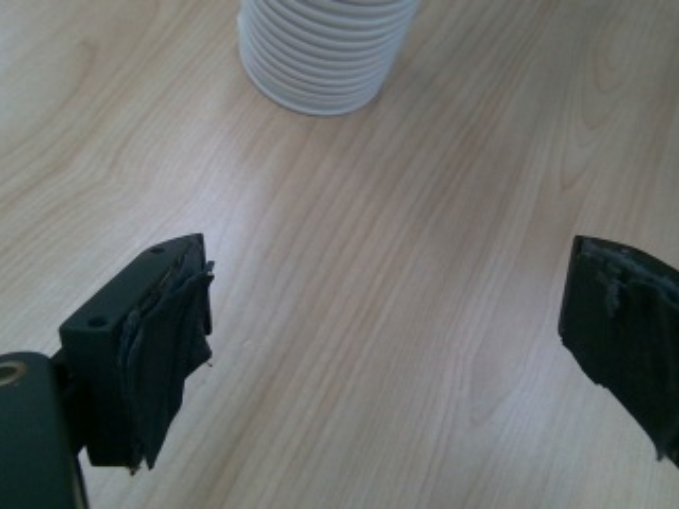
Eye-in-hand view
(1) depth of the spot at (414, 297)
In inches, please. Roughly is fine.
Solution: 8in.
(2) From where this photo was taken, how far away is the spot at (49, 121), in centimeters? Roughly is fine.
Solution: 19cm.
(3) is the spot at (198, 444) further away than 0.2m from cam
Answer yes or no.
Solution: No.
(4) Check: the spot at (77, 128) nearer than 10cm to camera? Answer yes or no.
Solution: No.
